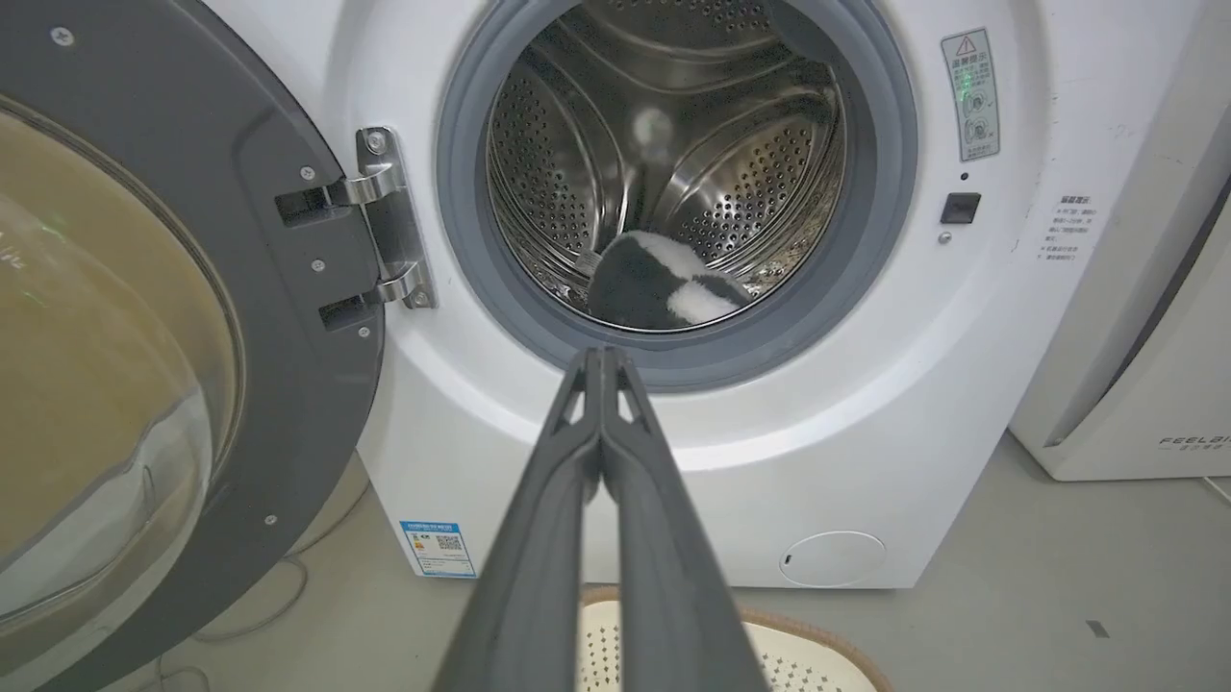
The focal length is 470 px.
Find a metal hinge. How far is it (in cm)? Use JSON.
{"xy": [378, 193], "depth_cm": 32.4}
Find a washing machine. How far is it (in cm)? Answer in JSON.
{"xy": [322, 179], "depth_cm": 28.6}
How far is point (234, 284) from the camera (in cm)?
27.2
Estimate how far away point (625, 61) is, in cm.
60.9
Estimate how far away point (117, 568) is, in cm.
22.2
